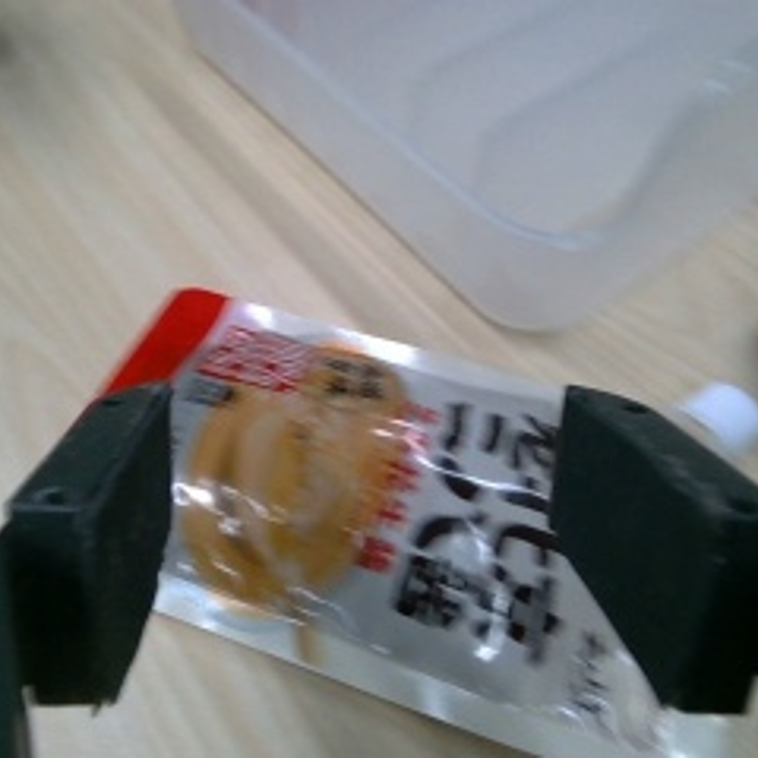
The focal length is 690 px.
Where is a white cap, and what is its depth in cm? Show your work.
Position in the image: (721, 405)
Edge pixels: (703, 389), (754, 444)
Apparent size = √((754 - 703)² + (444 - 389)²) = 75 px
Actual size ≈ 1.8 cm
Depth = focal length × actual size / apparent size = 690 × 1.8 / 75 = 16.6 cm
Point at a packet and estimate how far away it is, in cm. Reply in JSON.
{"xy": [364, 554], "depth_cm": 15.8}
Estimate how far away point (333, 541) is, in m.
0.16
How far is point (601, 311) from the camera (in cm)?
19.9
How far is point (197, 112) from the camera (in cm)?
26.9
